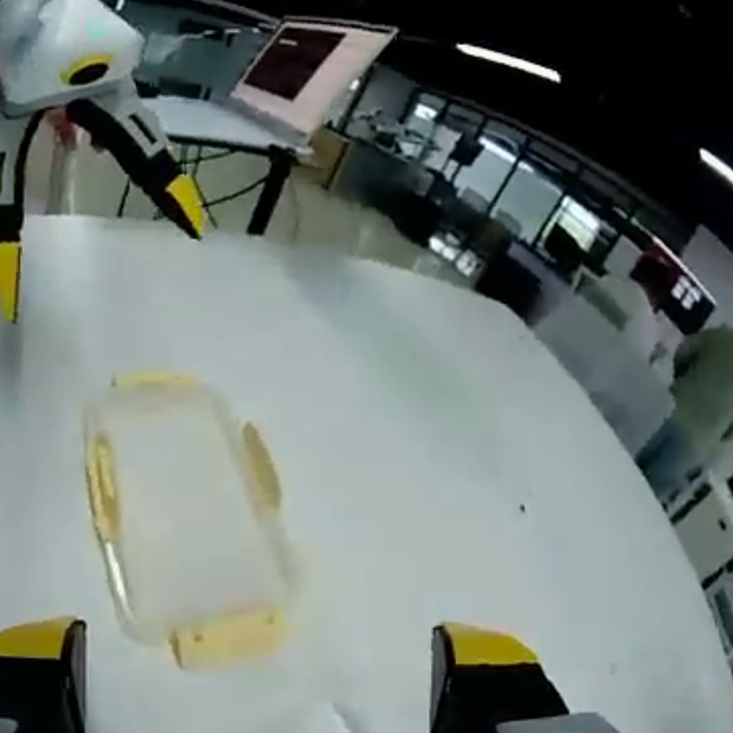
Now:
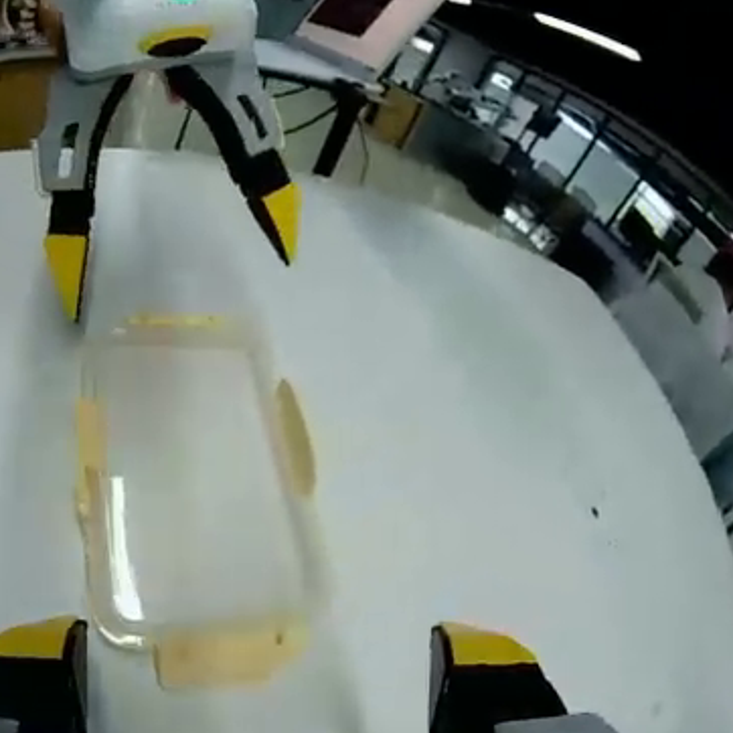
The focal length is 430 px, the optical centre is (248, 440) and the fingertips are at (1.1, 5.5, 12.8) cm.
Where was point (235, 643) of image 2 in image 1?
[236, 626]
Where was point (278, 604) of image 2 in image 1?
[265, 595]
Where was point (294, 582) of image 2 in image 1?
[275, 578]
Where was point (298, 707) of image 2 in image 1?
[292, 676]
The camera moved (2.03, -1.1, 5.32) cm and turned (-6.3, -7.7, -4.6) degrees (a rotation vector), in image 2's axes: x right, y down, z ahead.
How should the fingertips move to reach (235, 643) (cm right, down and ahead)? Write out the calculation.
Match in image 1: (236, 626)
Lens distortion: significant, but it mostly cancels in the depth
Without the rotation = (236, 626) rotated by (6.3, 7.7, 4.6) degrees = (281, 573)
Disparity in y = 573 - 643 = -70 px
Pixels from centre = 573 - 440 = 133 px
Depth = (focal length * move down - pixels from centre * move ahead) / disparity = (430 * (-1.1) - 133 * 5.32) / (-70) = (-473 - 707.56) / (-70) = -1180.56 / (-70) = 16.9 cm
Right of the camera ≈ -0.6 cm
Down from the camera ≈ 8.7 cm
Offset = (right, down, depth) - fingertips = (-0.6, 8.7, 16.9) - (1.1, 5.5, 12.8) = (-1.7, 3.2, 4.1) cm
Between the fingers? no
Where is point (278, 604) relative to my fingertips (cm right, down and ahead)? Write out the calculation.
Match in image 1: (265, 595)
Lens distortion: small
Without the rotation = (265, 595) rotated by (6.3, 7.7, 4.6) degrees = (312, 548)
Disparity in y = 548 - 604 = -56 px
Pixels from centre = 548 - 440 = 108 px
Depth = (focal length * move down - pixels from centre * move ahead) / disparity = (430 * (-1.1) - 108 * 5.32) / (-56) = (-473 - 574.56) / (-56) = -1047.56 / (-56) = 18.7 cm
Right of the camera ≈ 1.4 cm
Down from the camera ≈ 7.6 cm
Offset = (right, down, depth) - fingertips = (1.4, 7.6, 18.7) - (1.1, 5.5, 12.8) = (0.3, 2.1, 5.9) cm
Between the fingers? no
